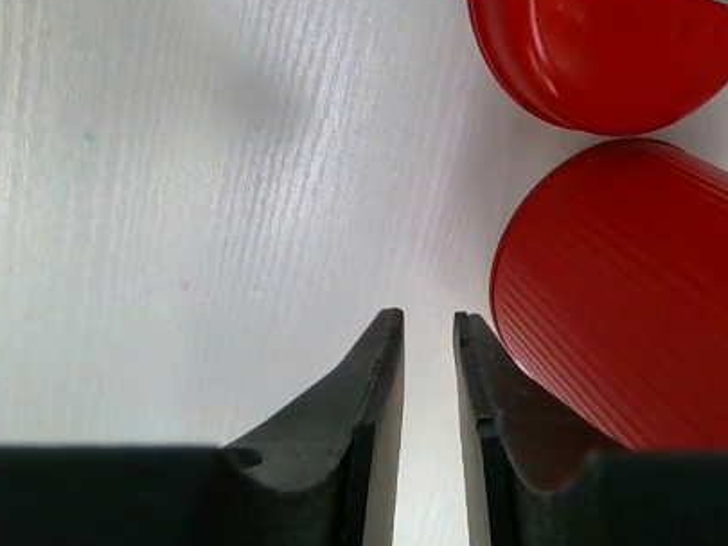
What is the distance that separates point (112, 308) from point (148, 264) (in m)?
0.018

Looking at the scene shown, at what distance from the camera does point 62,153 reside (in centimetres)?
19.9

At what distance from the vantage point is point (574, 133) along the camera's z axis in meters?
0.240

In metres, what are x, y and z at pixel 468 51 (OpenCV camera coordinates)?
(0.033, -0.070, 0.217)

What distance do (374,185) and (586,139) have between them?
0.080 metres

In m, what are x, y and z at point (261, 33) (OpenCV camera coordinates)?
(-0.029, -0.068, 0.198)

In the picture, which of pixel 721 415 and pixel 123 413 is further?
pixel 123 413

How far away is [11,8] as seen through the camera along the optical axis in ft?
0.592

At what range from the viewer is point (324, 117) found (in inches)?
8.44

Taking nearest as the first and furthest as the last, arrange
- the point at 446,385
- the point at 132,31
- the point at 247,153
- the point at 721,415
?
the point at 721,415, the point at 132,31, the point at 247,153, the point at 446,385

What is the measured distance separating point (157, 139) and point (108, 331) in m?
0.064

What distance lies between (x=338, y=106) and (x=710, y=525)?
19.5 centimetres

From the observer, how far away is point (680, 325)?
6.93 inches

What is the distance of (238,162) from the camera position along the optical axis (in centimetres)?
21.3

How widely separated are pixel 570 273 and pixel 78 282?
149 millimetres

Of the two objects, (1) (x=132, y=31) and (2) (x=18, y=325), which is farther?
(2) (x=18, y=325)

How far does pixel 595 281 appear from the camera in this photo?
20.6cm

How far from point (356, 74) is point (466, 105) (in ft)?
0.126

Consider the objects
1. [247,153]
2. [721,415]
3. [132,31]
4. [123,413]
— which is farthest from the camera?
[123,413]

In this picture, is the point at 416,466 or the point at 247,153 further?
the point at 416,466

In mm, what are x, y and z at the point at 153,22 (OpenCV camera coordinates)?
(-56, -67, 190)

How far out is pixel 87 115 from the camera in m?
0.197

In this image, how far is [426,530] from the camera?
311 mm
